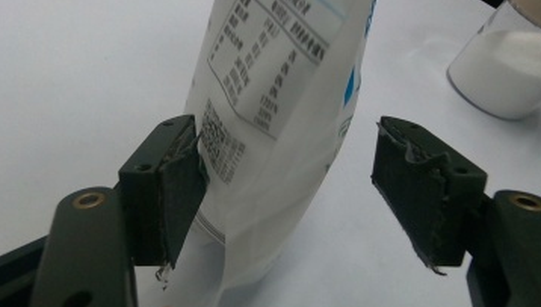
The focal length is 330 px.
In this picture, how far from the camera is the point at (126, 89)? 193 mm
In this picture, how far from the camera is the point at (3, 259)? 64 mm
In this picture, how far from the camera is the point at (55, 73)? 187 mm
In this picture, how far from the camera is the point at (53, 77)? 184 mm
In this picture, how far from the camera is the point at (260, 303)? 139 mm
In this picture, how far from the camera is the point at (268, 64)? 84 mm
